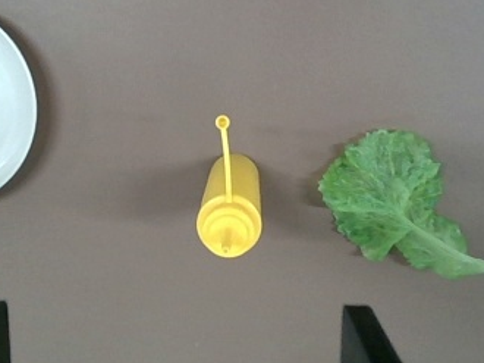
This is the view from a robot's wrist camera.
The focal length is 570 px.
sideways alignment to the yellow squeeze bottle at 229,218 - Right by 0.8 inches.
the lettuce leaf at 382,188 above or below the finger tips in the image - Above.
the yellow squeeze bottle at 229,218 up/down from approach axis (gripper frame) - Down by 1.7 inches.
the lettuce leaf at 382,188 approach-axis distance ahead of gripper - 14.1 inches.
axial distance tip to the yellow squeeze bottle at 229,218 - 9.3 inches.
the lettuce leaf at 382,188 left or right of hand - Right.
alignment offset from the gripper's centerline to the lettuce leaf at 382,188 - Right by 6.6 inches and down by 2.1 inches.
